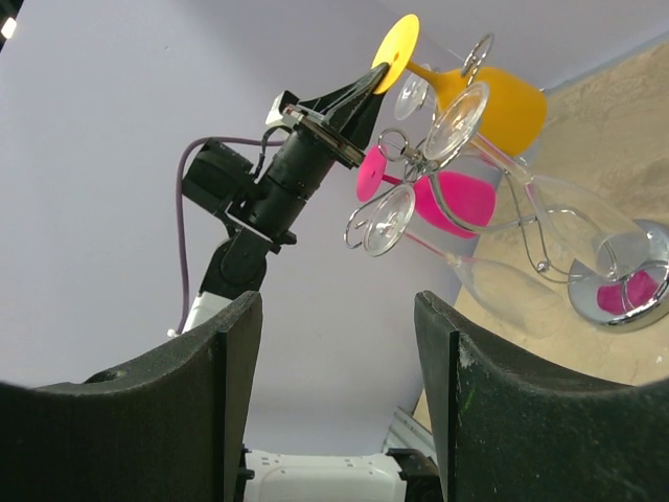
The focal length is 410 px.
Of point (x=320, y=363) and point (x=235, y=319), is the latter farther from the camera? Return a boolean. False
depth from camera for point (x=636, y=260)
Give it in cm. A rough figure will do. 48
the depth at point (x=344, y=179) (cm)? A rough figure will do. 81
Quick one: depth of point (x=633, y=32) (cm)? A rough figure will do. 66
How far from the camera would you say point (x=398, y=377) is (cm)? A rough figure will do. 85
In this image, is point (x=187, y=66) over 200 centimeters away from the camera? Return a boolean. False
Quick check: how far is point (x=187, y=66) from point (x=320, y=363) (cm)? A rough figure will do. 61
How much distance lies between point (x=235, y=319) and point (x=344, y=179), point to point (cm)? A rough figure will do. 72
